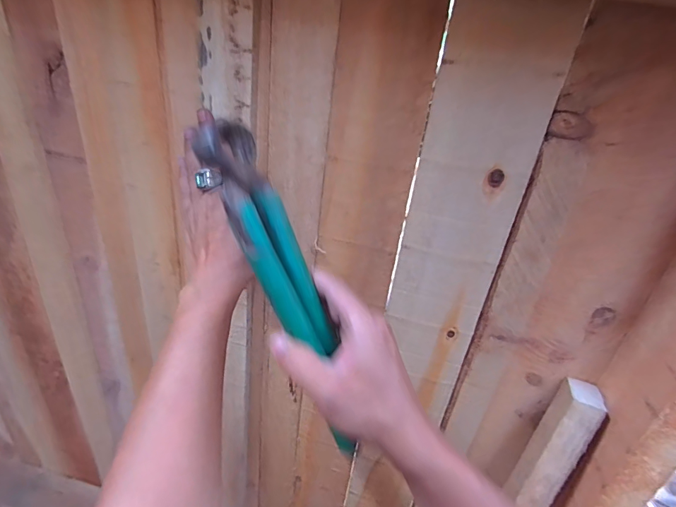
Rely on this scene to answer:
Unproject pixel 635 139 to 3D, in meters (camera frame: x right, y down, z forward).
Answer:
(0.236, -0.090, 0.318)

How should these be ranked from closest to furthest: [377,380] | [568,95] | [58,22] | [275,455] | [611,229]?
[377,380], [568,95], [611,229], [58,22], [275,455]

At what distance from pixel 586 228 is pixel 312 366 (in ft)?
0.915

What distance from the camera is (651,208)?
1.110ft

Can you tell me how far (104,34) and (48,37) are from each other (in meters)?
0.074

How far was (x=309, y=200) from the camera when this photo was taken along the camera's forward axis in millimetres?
414

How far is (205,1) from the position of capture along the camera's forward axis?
0.342m

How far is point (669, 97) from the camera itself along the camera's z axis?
0.297 metres

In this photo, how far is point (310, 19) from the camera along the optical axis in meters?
0.336

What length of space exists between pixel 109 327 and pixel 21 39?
1.254 feet

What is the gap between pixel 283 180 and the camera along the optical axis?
1.342 feet

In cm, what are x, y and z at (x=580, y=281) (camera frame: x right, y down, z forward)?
(23.3, 2.7, 38.4)

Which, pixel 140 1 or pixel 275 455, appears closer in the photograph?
pixel 140 1

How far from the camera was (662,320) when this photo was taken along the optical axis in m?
0.346

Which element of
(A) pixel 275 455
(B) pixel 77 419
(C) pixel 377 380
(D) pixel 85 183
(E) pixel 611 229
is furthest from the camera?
(B) pixel 77 419

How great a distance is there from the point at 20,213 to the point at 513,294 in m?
0.617

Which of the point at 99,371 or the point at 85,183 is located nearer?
the point at 85,183

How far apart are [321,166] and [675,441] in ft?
1.279

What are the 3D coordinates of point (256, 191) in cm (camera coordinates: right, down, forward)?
(-5.6, -4.3, 27.9)

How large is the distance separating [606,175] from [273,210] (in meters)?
0.279

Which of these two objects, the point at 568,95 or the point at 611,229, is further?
the point at 611,229

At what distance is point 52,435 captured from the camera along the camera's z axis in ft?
2.606

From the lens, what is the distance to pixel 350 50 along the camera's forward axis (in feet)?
1.111
